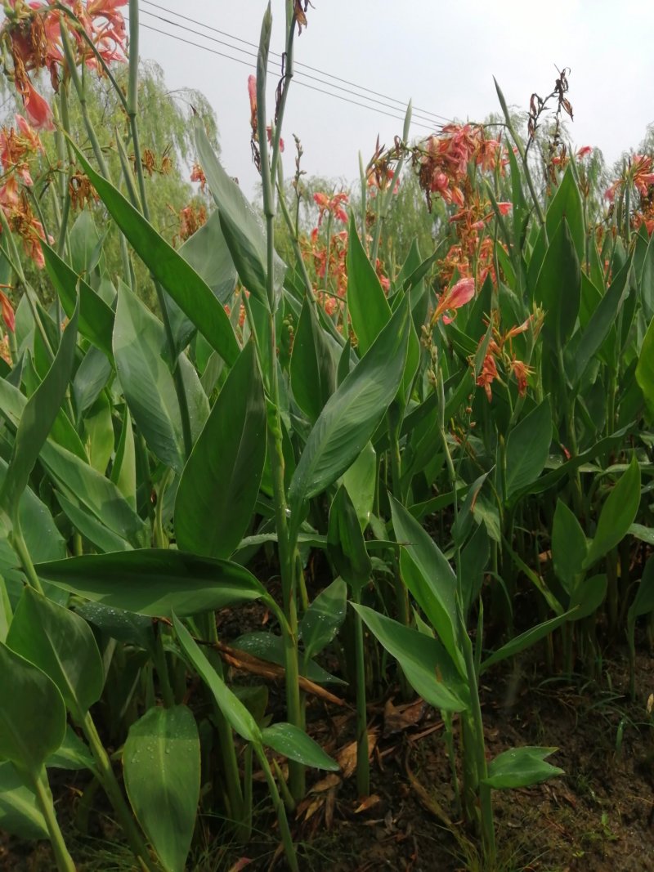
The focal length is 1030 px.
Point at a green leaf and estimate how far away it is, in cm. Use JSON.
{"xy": [154, 582], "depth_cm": 155.9}
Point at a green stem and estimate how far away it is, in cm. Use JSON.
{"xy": [361, 705], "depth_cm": 181.0}
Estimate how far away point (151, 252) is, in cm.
155.8
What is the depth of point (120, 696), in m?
1.896
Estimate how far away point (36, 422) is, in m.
1.407
